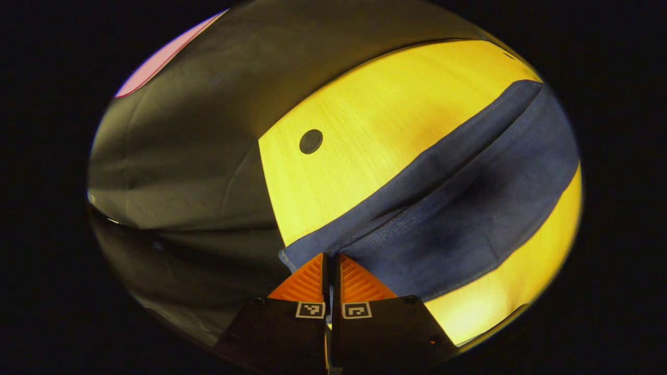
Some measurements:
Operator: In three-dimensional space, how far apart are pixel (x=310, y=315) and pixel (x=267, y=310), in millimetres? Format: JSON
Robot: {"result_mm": 21}
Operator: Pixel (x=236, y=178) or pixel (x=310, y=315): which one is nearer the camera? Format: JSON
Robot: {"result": "pixel (x=310, y=315)"}
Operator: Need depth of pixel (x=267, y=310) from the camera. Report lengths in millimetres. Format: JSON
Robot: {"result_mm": 55}
